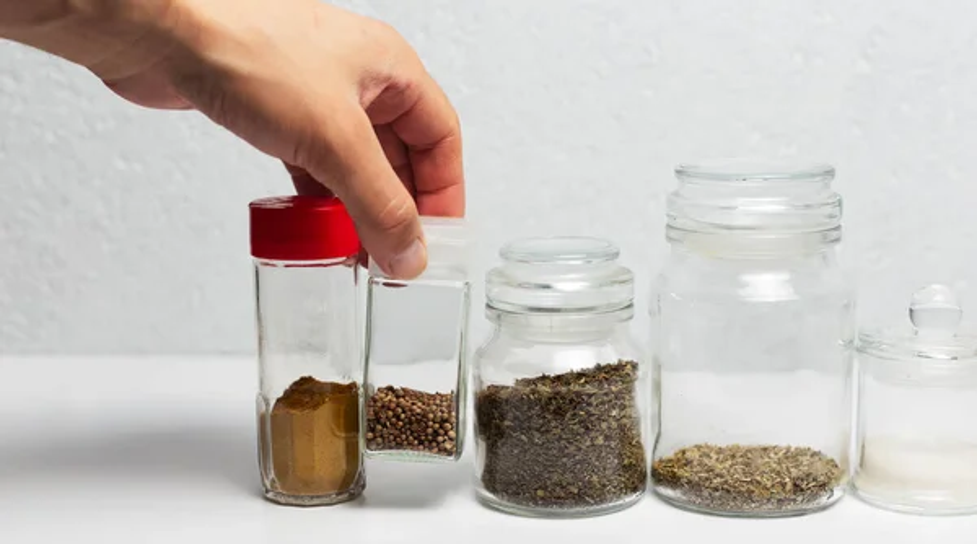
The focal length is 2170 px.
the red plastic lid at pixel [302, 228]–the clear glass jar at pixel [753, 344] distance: 6.6 in
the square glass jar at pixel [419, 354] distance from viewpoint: 30.6 in
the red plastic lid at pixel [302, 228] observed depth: 30.2 in
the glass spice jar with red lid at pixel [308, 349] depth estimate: 31.3 in
